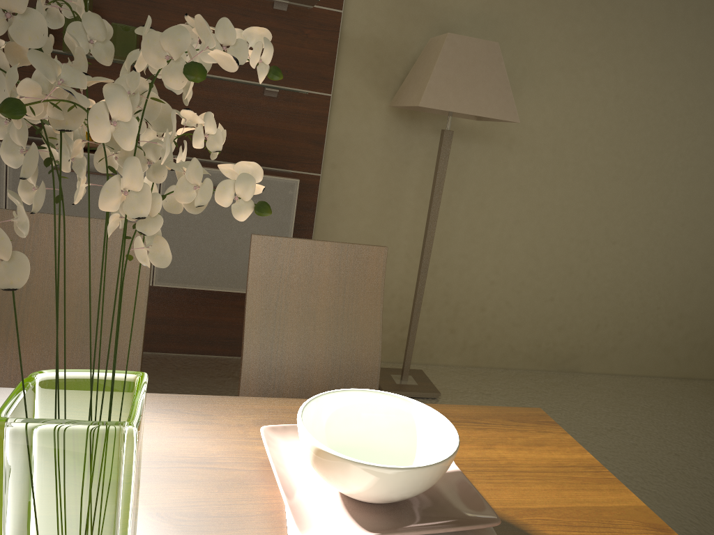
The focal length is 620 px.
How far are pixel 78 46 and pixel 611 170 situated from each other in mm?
3650

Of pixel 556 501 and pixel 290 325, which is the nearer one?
pixel 556 501

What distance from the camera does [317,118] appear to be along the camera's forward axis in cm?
315

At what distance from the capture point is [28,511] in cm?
51

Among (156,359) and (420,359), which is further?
(420,359)

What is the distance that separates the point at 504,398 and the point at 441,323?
1.85ft

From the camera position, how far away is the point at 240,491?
86cm

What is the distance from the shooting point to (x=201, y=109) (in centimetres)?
302

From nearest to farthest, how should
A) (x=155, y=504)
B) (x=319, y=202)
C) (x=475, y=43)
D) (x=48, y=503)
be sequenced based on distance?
1. (x=48, y=503)
2. (x=155, y=504)
3. (x=475, y=43)
4. (x=319, y=202)

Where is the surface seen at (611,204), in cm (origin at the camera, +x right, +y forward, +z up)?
(152, 370, 38)

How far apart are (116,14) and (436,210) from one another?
5.78 ft

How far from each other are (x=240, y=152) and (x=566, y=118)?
6.01ft

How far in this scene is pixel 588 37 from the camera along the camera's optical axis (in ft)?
11.2

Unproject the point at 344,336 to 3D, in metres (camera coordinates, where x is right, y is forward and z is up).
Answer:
(-0.03, 1.57, -0.18)

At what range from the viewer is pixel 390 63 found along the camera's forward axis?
321cm

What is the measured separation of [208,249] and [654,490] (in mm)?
2219

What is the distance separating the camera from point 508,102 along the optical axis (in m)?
2.84

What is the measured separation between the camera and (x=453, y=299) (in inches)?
143

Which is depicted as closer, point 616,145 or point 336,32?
point 336,32

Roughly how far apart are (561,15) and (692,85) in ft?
3.12

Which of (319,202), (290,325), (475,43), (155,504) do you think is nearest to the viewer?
(155,504)

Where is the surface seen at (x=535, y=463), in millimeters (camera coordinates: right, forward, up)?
(309, 1067, -339)

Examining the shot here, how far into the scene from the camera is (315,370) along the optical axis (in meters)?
1.54
